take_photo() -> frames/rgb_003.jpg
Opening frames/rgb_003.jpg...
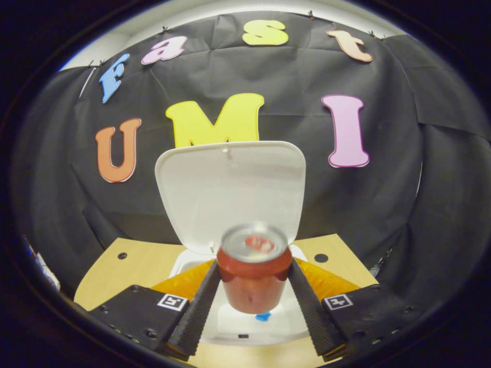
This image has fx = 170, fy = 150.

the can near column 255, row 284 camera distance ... 10 centimeters.
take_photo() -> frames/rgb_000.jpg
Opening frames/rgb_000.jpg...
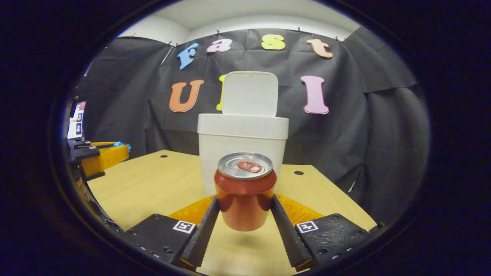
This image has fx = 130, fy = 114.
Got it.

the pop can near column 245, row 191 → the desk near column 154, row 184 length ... 49 centimeters.
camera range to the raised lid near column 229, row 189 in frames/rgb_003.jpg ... 20 centimeters.
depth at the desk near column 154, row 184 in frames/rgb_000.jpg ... 36 centimeters.
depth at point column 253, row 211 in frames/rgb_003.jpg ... 22 centimeters.
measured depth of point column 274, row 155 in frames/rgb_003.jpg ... 19 centimeters.
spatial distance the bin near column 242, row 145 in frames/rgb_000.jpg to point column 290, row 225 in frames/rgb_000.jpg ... 18 centimeters.
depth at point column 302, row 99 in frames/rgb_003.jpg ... 47 centimeters.
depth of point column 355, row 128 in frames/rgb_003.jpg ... 45 centimeters.
